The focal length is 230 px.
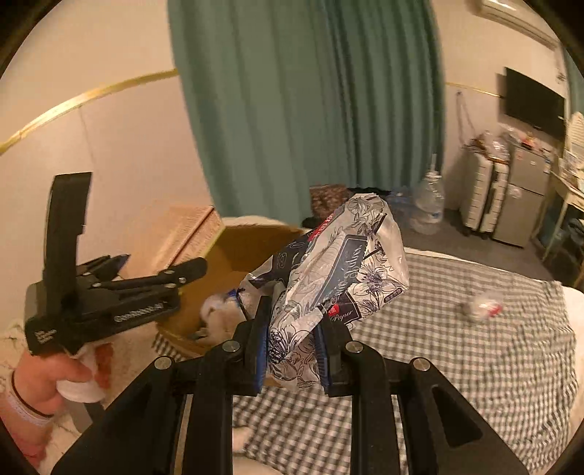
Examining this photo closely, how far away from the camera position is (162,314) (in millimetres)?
148

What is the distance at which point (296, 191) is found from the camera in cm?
132.0

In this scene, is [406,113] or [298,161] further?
[406,113]

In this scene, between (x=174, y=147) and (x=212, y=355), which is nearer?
(x=212, y=355)

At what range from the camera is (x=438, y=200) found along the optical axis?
1.28 meters

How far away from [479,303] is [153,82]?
3.108 ft

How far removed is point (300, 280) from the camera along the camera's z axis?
0.11 m

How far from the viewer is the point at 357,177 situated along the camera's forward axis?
204.4 cm

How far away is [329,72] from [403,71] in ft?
2.08

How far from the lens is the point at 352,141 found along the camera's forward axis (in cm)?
183.0

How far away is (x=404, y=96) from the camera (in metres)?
1.40

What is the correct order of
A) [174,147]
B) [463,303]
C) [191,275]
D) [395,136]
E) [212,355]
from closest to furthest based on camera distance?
[212,355] → [191,275] → [463,303] → [174,147] → [395,136]

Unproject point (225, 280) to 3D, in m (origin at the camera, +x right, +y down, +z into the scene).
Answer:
(-0.153, 0.081, 0.492)

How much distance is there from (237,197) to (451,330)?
880 mm

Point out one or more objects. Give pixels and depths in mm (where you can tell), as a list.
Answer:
- checked cover (475,358)
- crumpled tissue pack (339,270): 111 mm
- open cardboard box (252,249): 488 mm

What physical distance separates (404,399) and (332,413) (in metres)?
0.31

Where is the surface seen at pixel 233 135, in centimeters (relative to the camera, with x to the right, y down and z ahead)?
(-23.8, -43.5, 80.6)

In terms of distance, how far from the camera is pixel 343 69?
144.1 centimetres
